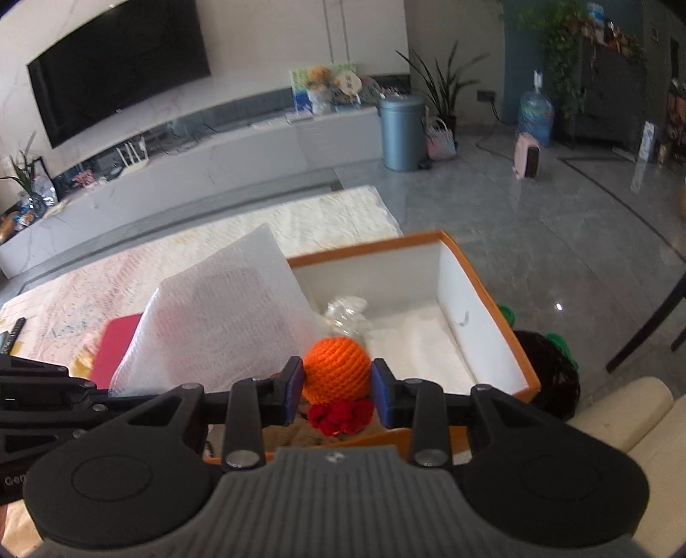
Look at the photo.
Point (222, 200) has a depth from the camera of 169.9cm.
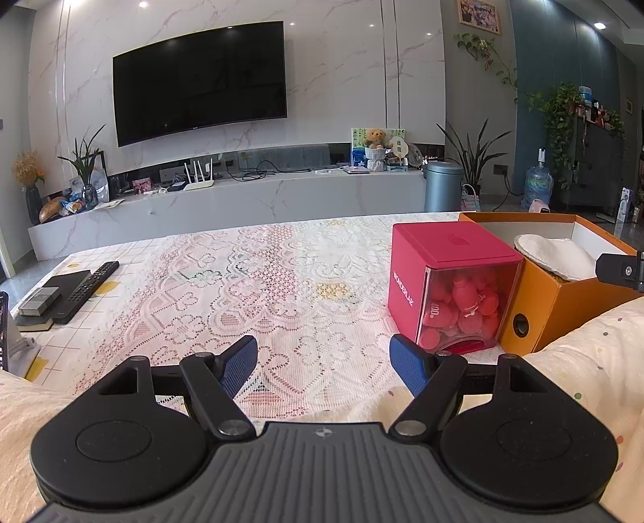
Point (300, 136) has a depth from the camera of 190.4cm.
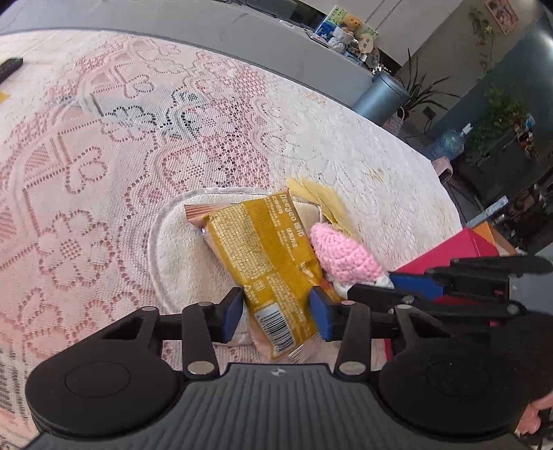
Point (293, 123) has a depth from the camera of 34.3cm.
